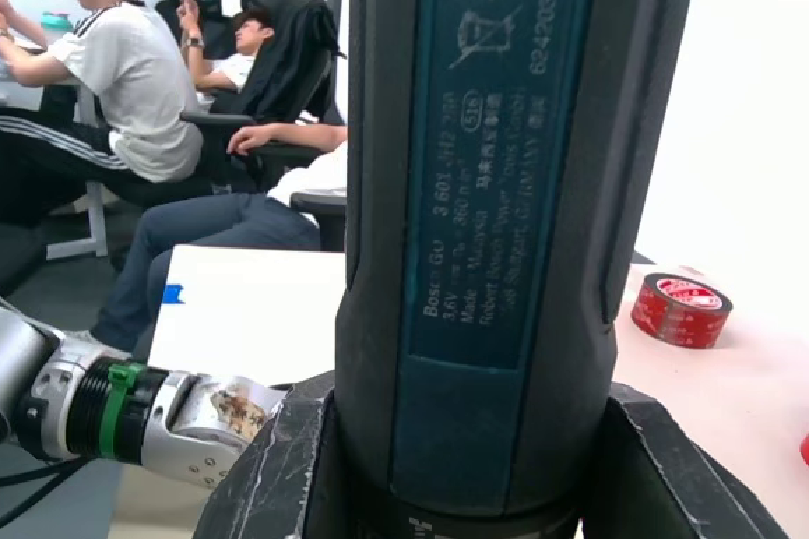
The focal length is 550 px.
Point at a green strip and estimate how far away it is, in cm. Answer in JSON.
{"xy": [120, 374], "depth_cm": 29.6}
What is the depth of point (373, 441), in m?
0.070
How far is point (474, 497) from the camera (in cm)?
6.8
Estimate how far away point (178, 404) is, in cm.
30.3
